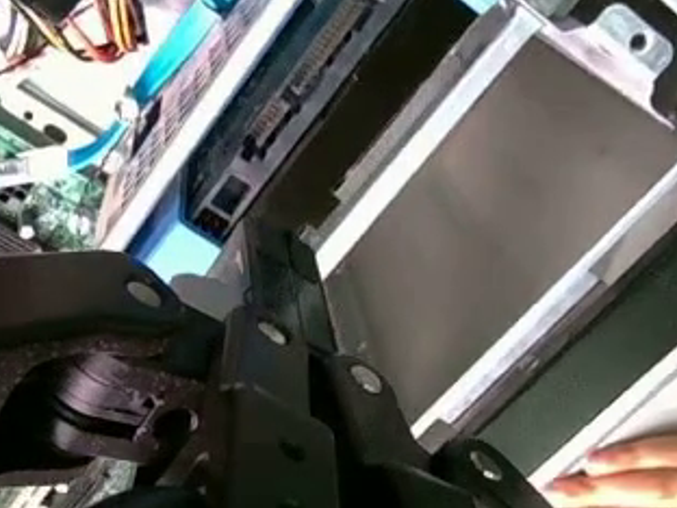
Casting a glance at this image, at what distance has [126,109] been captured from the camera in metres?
0.245

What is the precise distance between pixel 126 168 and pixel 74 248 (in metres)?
0.108

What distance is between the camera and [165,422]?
0.114m

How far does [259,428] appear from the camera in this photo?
0.094 metres

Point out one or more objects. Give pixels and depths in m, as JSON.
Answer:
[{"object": "disk", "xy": [350, 59], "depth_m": 0.172}]

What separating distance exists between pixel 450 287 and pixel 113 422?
0.559 feet

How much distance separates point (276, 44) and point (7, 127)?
6.66 inches

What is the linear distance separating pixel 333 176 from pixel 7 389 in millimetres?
101

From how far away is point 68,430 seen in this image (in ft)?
0.345

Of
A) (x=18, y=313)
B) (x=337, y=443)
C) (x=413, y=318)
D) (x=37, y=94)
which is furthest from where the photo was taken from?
(x=37, y=94)

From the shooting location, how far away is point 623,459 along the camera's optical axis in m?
0.425

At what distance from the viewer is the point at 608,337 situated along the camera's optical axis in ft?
0.605

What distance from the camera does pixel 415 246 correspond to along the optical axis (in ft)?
0.994

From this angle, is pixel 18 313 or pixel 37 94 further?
pixel 37 94

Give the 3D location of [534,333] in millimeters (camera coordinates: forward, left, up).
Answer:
(189, -41, -17)

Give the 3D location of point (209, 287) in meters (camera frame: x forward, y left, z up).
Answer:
(0.140, 0.021, -0.006)

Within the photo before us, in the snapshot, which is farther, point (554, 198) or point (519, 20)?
point (554, 198)

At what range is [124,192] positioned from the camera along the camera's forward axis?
8.16 inches
